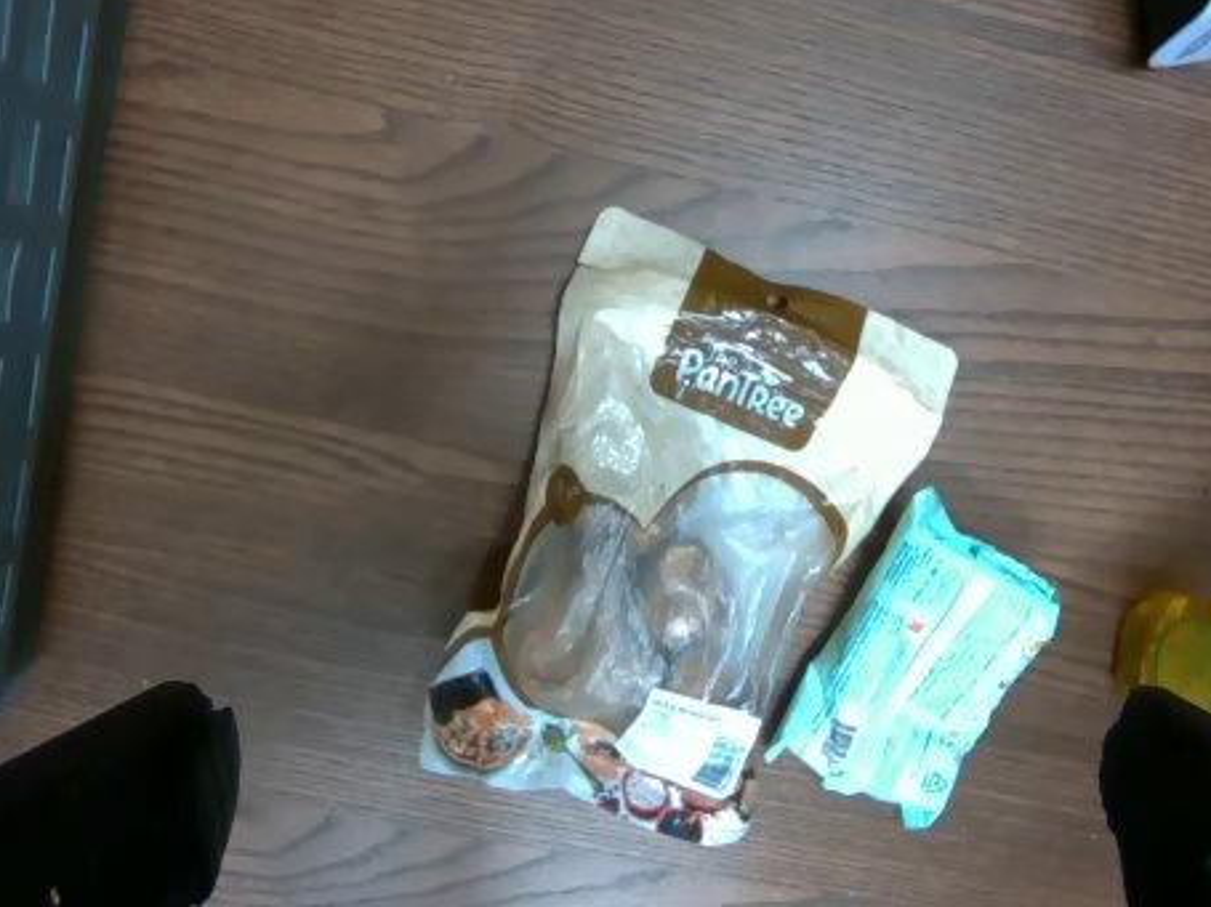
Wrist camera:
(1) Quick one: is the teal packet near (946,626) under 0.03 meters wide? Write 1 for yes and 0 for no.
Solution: 0
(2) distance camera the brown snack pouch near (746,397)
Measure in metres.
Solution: 0.337 meters.
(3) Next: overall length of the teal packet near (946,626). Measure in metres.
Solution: 0.116 meters.
